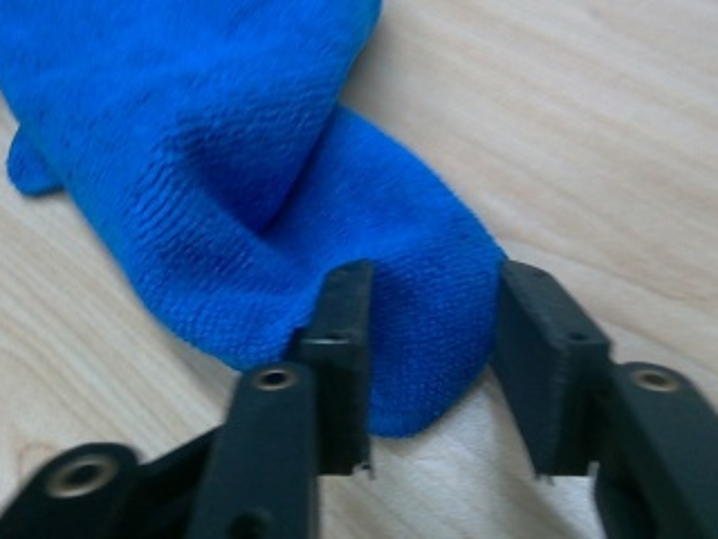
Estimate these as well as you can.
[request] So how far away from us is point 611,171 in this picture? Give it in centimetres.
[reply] 14.1
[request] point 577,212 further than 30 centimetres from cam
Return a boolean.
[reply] False
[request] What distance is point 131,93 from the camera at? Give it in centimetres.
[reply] 14.1
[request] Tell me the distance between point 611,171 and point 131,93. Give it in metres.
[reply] 0.141
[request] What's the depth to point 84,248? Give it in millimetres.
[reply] 159
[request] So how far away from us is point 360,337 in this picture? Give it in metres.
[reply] 0.073
